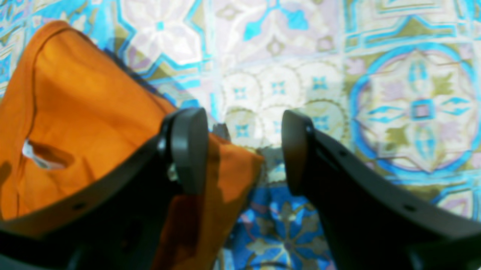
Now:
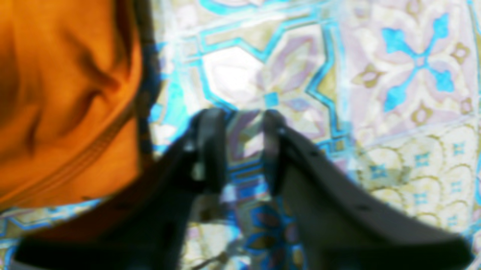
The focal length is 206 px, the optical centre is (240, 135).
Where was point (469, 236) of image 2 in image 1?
out of view
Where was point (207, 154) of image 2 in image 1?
moved
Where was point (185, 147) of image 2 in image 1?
on the gripper
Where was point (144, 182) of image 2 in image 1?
on the gripper
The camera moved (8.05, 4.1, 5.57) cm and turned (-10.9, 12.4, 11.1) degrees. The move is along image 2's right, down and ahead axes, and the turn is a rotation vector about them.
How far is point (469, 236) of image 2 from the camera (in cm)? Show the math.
Same point in image 1: out of view, so can't triangulate
Depth ≈ 14.8 cm
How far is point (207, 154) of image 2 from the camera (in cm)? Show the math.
Same point in image 1: it moved, so can't triangulate
Depth ≈ 8.8 cm
